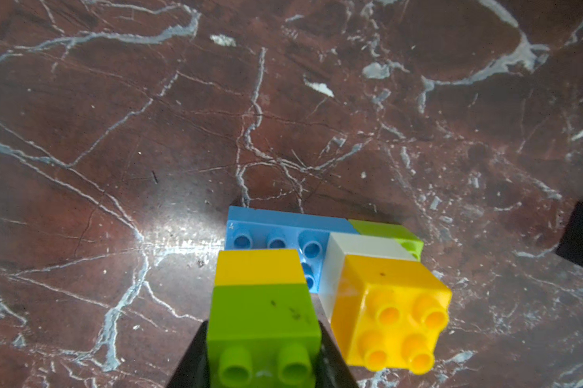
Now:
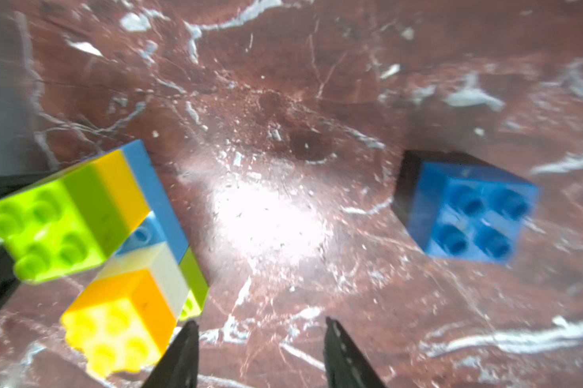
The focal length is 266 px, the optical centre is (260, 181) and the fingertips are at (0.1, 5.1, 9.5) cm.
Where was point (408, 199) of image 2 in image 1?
[574, 245]
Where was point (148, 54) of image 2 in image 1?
[379, 100]
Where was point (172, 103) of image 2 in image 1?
[388, 147]
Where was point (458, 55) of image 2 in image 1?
out of view
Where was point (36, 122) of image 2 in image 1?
[241, 156]
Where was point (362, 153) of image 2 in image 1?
[543, 202]
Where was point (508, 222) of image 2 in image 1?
out of view
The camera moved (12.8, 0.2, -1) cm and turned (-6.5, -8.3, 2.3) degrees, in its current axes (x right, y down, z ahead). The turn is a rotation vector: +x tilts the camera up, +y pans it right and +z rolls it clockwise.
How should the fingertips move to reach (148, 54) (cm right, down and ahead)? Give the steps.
Same point in image 1: (379, 100)
Lens distortion: small
With the camera's turn undone = (379, 100) rotated by (6.5, 8.3, -2.3) degrees = (431, 51)
Shift in x = 431 − 148 = 283 px
Pixels from centre = 431 − 260 = 171 px
Depth = (focal length × move right − pixels from centre × move ahead) / shift = (266 × 12.8 − 171 × (-1)) / 283 = (3404.8 − (-171)) / 283 = 3575.8 / 283 = 12.6 cm
Right of the camera ≈ -5.3 cm
Down from the camera ≈ -5.6 cm
From the fingertips = (right, down, depth) − fingertips = (-5.3, -5.6, 12.6) − (0.1, 5.1, 9.5) = (-5.4, -10.7, 3.1) cm
Between the fingers? no
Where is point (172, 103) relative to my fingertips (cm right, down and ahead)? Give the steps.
Same point in image 1: (388, 147)
Lens distortion: small
With the camera's turn undone = (388, 147) rotated by (6.5, 8.3, -2.3) degrees = (441, 105)
Shift in x = 441 − 172 = 269 px
Pixels from centre = 441 − 260 = 181 px
Depth = (focal length × move right − pixels from centre × move ahead) / shift = (266 × 12.8 − 181 × (-1)) / 269 = (3404.8 − (-181)) / 269 = 3585.8 / 269 = 13.3 cm
Right of the camera ≈ -4.4 cm
Down from the camera ≈ -3.6 cm
From the fingertips = (right, down, depth) − fingertips = (-4.4, -3.6, 13.3) − (0.1, 5.1, 9.5) = (-4.5, -8.7, 3.8) cm
Between the fingers? no
